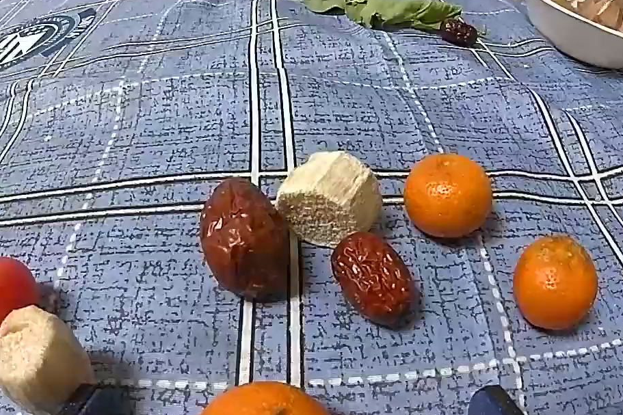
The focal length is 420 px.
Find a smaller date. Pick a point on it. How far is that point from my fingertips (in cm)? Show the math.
Where the fingertips would meet: at (291, 374), depth ≈ 13.1 cm
Smaller date: at (373, 277), depth ≈ 12.0 cm
Ahead = object depth - fingertip depth = 12.0 - 13.1 = -1.1 cm
Right of the fingertips ≈ 2.4 cm
Down from the fingertips ≈ -3.1 cm
Distance = √(ahead² + right² + down²) = √((-1.1)² + 2.4² + (-3.1)²) = 4.1 cm
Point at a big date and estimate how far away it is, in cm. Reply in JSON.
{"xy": [243, 238], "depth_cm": 12.0}
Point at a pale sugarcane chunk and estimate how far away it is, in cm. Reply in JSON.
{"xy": [330, 197], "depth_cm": 12.7}
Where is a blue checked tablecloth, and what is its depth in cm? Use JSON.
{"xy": [130, 189], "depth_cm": 16.6}
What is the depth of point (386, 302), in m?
0.118
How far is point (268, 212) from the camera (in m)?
0.127
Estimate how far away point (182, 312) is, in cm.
13.1
